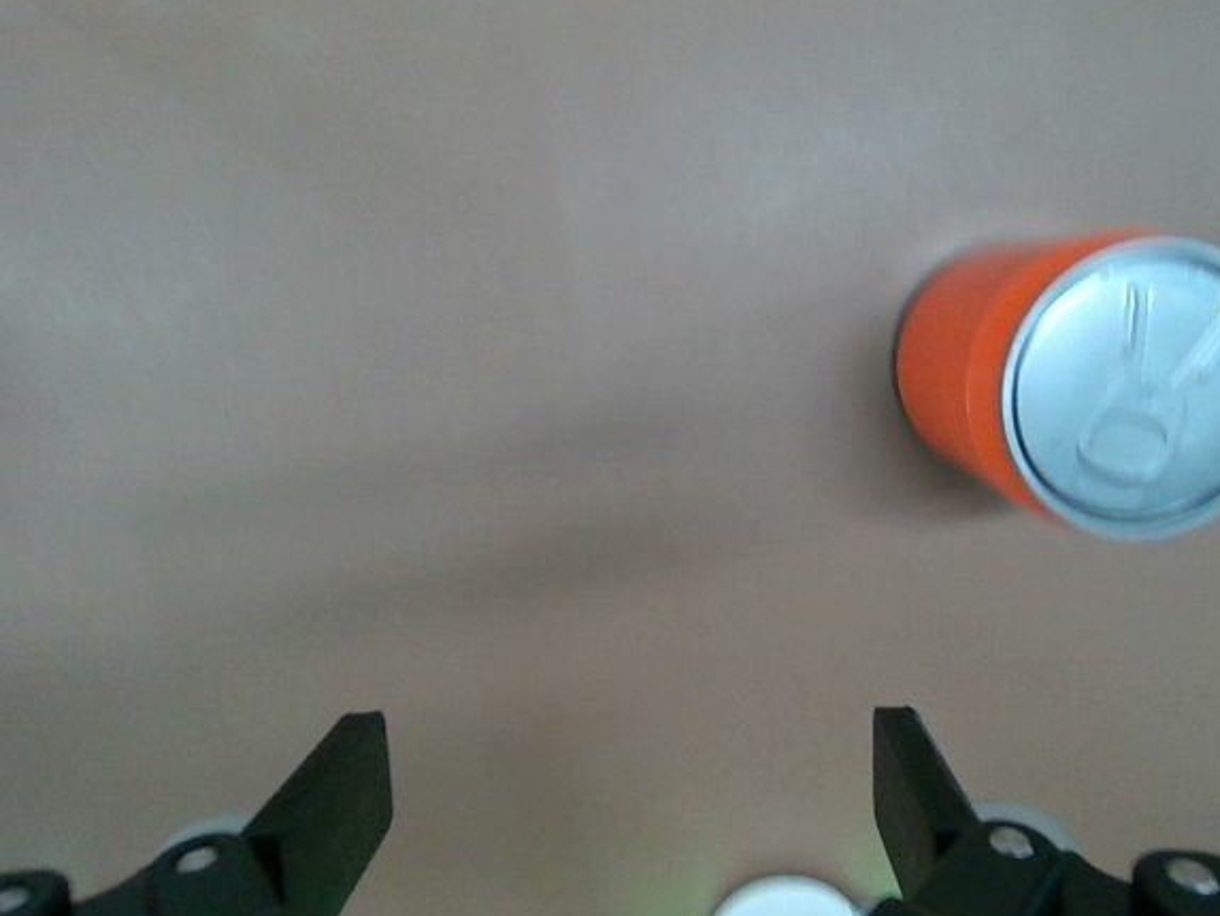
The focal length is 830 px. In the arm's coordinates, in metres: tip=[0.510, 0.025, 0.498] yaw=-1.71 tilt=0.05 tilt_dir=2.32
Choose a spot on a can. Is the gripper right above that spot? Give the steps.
Can: pixel (1103, 375)
Where the gripper would land: (686, 399)
Gap right in the picture ≈ 0.234 m
Gap up in the picture ≈ 0.036 m
Picture right, in the arm's axes = (cos(yaw), sin(yaw)) = (cos(-1.71), sin(-1.71)) = (-0.139, -0.990)
Picture up, in the arm's axes = (-sin(yaw), cos(yaw)) = (0.990, -0.139)
Move = gap right * picture right + gap up * picture up = 0.234 * (-0.139, -0.990) + 0.036 * (0.990, -0.139) = (0.003, -0.237) m
Target = tip + move = (0.510, 0.025) + (0.003, -0.237) = (0.513, -0.212) m
Length of the move = sqrt(0.003^2 + (-0.237)^2) = 0.237 m
Lined up (within 0.02 m)? 0.237 >= 0.02, so no
